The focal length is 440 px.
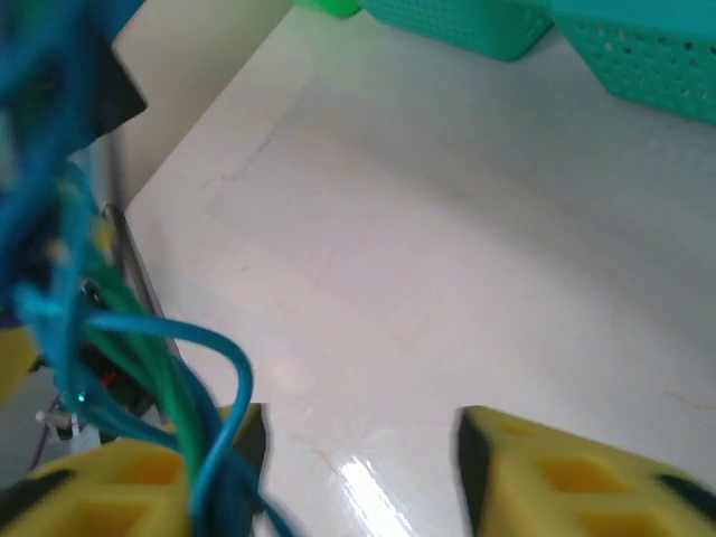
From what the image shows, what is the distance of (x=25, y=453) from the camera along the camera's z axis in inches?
18.50

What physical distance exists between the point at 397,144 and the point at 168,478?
323 millimetres

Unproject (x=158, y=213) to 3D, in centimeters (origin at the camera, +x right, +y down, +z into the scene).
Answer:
(-25.3, -7.1, 56.0)

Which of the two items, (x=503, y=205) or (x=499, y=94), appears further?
(x=499, y=94)

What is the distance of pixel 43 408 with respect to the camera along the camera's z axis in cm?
49.4

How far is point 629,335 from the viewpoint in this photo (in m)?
0.206

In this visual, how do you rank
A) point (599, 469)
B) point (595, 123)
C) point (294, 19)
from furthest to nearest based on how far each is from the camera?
1. point (294, 19)
2. point (595, 123)
3. point (599, 469)

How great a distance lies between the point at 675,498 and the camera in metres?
0.058

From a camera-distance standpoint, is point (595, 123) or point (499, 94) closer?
point (595, 123)

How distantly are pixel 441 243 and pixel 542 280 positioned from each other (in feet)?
0.234

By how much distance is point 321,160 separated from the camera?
409 millimetres

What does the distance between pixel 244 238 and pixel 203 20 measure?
15.35 inches

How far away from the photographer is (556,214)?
254 mm

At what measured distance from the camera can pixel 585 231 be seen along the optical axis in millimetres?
240

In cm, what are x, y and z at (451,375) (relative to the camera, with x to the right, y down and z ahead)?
(5.4, 6.0, 24.7)

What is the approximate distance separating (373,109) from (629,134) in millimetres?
216

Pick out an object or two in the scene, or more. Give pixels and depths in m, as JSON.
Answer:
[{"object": "pale glossy worktop", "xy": [446, 246], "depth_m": 0.286}]

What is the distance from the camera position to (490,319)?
24.8 cm
